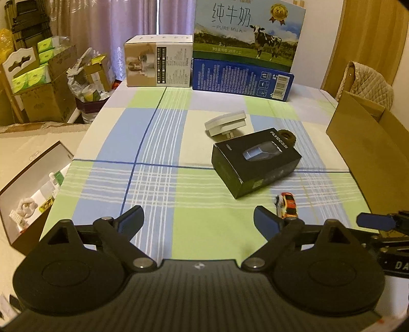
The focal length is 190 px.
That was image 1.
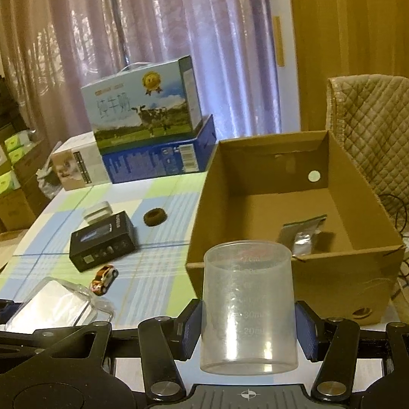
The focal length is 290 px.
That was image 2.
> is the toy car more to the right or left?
Left
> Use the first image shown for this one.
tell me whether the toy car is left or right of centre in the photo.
Right
